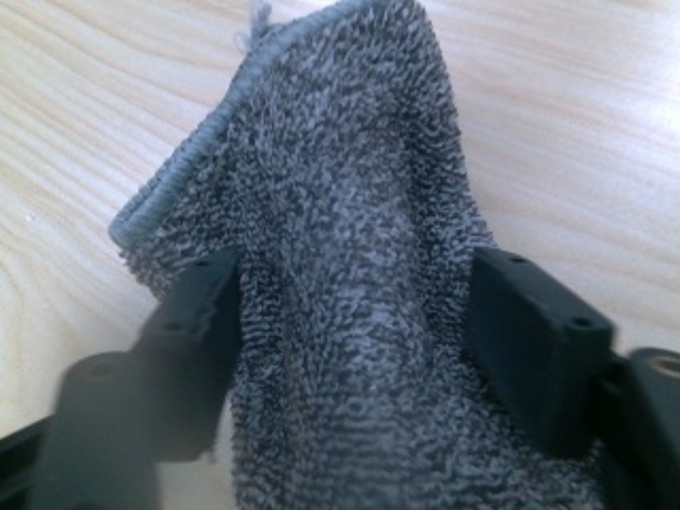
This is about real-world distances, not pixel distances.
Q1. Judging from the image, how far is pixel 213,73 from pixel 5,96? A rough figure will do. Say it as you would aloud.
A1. ten centimetres

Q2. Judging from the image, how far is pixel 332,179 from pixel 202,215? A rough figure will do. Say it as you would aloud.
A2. three centimetres

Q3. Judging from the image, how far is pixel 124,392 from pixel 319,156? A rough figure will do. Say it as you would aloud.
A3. six centimetres

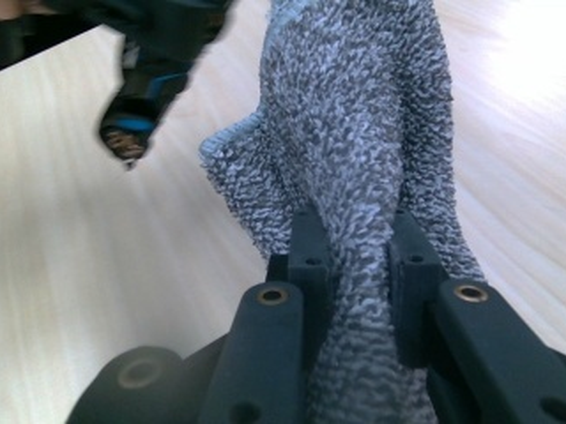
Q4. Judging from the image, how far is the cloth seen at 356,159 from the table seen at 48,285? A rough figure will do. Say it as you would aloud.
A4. twenty-six centimetres

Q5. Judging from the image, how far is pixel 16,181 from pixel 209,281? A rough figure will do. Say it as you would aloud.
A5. twenty-two centimetres

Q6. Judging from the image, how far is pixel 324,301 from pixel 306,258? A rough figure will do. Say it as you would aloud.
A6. one centimetre

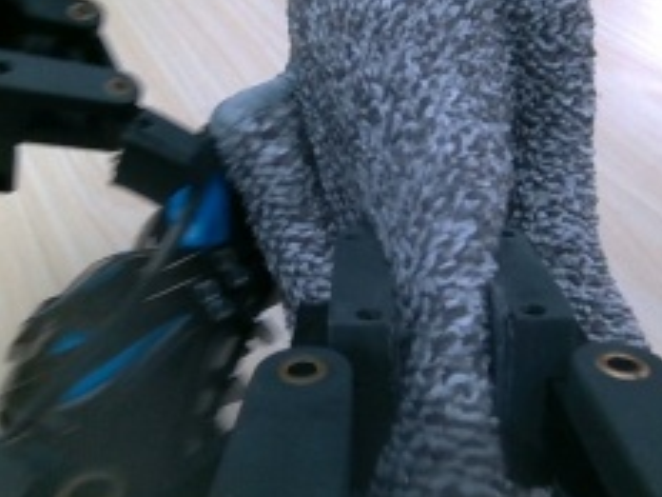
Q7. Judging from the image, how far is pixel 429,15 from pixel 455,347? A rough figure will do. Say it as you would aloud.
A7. five centimetres

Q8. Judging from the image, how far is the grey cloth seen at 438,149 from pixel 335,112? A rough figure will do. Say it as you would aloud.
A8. two centimetres

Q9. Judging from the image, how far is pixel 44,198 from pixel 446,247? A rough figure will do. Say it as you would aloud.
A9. thirty-one centimetres

